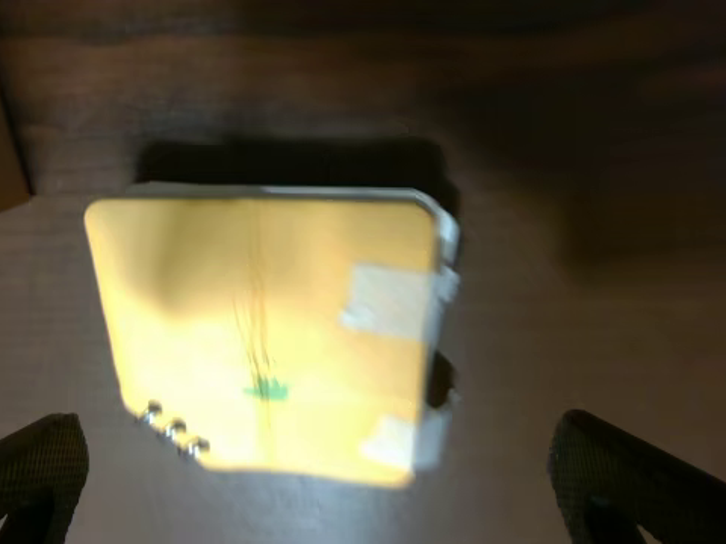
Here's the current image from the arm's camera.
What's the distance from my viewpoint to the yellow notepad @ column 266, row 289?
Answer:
about 113 mm
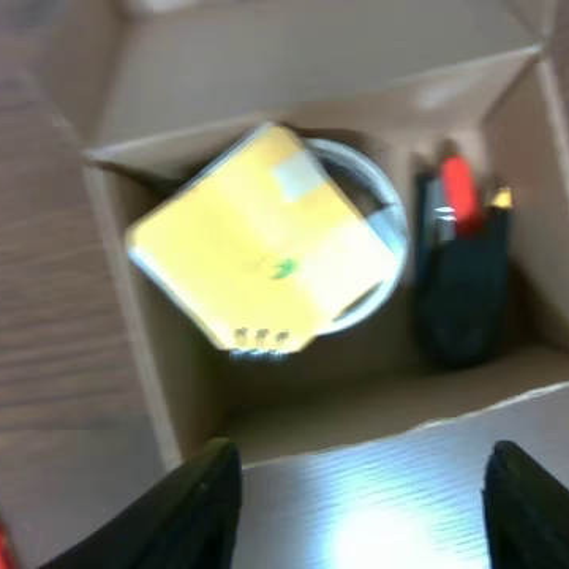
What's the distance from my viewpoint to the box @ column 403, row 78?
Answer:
about 214 mm
